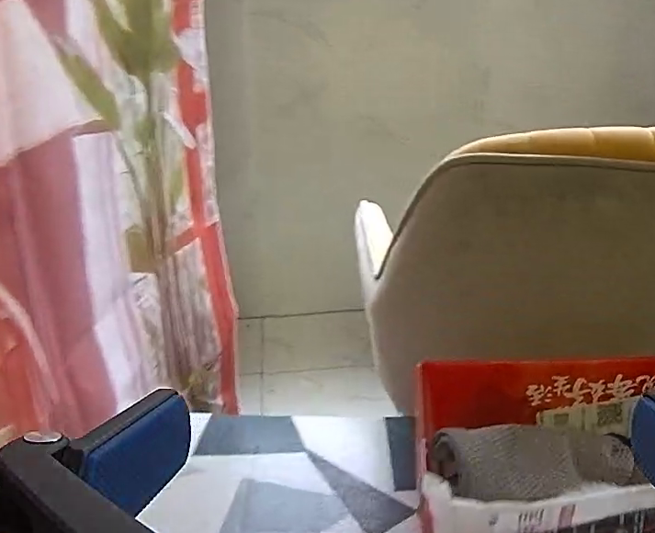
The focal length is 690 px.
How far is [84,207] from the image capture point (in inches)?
24.19

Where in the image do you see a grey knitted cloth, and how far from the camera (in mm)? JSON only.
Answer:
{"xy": [516, 460], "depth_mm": 436}

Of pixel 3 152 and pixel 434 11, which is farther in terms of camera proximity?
pixel 434 11

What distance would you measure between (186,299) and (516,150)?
51.9 centimetres

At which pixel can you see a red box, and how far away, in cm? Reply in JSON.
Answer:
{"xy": [590, 391], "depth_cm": 55.1}

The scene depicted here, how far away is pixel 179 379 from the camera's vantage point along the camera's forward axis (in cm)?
88.6

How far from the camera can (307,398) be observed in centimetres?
163.7

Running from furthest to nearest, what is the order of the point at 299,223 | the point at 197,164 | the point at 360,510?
the point at 299,223 → the point at 197,164 → the point at 360,510

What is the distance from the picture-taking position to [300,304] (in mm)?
1962

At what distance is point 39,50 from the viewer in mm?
506

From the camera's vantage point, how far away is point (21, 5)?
46.8cm

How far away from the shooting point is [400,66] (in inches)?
67.01

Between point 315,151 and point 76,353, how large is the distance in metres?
1.251

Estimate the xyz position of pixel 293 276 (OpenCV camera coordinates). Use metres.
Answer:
(-0.096, 0.027, 1.929)

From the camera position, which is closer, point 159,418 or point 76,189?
point 159,418

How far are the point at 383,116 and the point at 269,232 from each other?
1.447 feet

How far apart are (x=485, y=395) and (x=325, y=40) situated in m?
1.298

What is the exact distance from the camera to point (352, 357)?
5.810ft

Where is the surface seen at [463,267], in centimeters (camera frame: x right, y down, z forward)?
(11.7, 0.1, 58.8)
